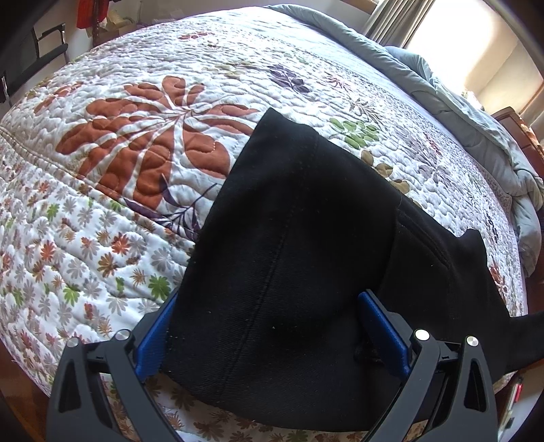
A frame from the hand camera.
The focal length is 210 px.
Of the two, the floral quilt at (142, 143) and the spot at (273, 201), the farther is the floral quilt at (142, 143).
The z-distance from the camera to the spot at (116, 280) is 3.5 inches.
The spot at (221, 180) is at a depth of 5.2 inches.
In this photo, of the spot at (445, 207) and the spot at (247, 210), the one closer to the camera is the spot at (247, 210).
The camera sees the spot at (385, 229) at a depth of 4.4 inches.
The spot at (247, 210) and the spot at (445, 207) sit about 12.0 inches from each other.
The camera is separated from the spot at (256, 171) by 3.7 inches.
